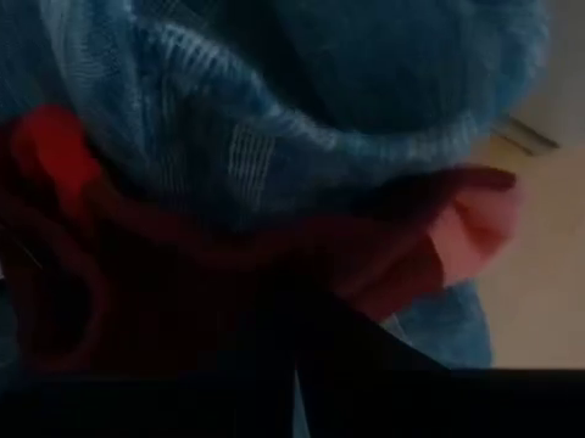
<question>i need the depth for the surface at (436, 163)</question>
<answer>10.7 centimetres</answer>
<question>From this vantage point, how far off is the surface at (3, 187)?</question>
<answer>10.7 centimetres</answer>
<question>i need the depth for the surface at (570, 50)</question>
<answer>20.0 centimetres</answer>
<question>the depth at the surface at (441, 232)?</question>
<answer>11.7 centimetres</answer>
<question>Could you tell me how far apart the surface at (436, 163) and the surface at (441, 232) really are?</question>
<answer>2.2 centimetres</answer>
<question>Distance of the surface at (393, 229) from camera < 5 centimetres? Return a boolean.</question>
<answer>False</answer>
